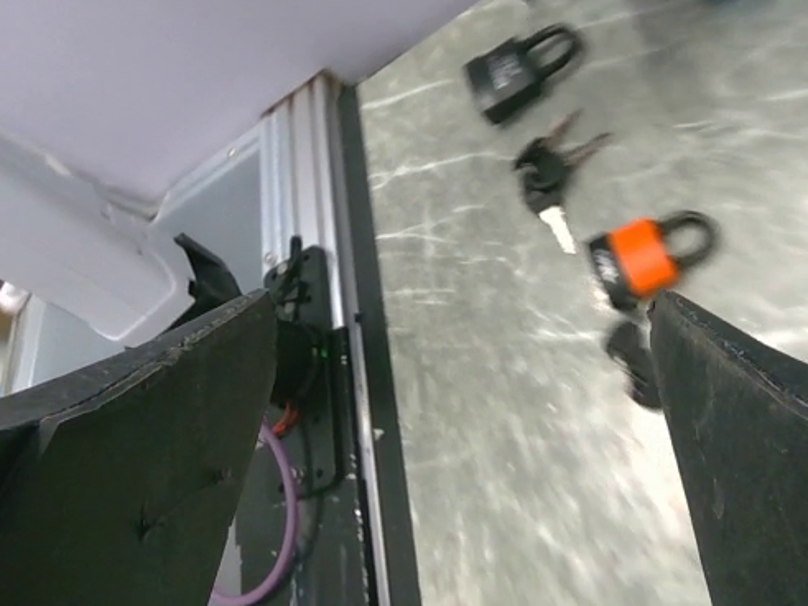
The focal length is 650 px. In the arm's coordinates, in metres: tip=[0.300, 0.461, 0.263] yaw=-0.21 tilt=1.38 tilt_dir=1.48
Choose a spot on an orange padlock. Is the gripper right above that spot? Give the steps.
Orange padlock: pixel (632, 262)
Spot straight below the gripper: (733, 444)
Gap right in the image ≈ -0.035 m
Gap up in the image ≈ 0.100 m
Image right, in the arm's axes = (cos(yaw), sin(yaw)) = (cos(-0.21), sin(-0.21)) = (0.978, -0.208)
Image up, in the arm's axes = (-sin(yaw), cos(yaw)) = (0.208, 0.978)
Move = gap right · image right + gap up · image up = -0.035 · (0.978, -0.208) + 0.100 · (0.208, 0.978) = (-0.013, 0.105) m
Goal = tip + move = (0.300, 0.461) + (-0.013, 0.105) = (0.287, 0.566) m
Length of the move = √((-0.013)² + 0.105²) = 0.106 m
Lined up (within 0.02 m)? 0.106 ≥ 0.02, so no
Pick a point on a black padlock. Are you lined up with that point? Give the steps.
Black padlock: pixel (509, 79)
Spot straight below the gripper: (733, 444)
Gap right in the image ≈ -0.111 m
Gap up in the image ≈ 0.263 m
Image right, in the arm's axes = (cos(yaw), sin(yaw)) = (cos(-0.21), sin(-0.21)) = (0.978, -0.208)
Image up, in the arm's axes = (-sin(yaw), cos(yaw)) = (0.208, 0.978)
Move = gap right · image right + gap up · image up = -0.111 · (0.978, -0.208) + 0.263 · (0.208, 0.978) = (-0.054, 0.280) m
Goal = tip + move = (0.300, 0.461) + (-0.054, 0.280) = (0.246, 0.741) m
Length of the move = √((-0.054)² + 0.280²) = 0.285 m
Lined up (within 0.02 m)? 0.285 ≥ 0.02, so no
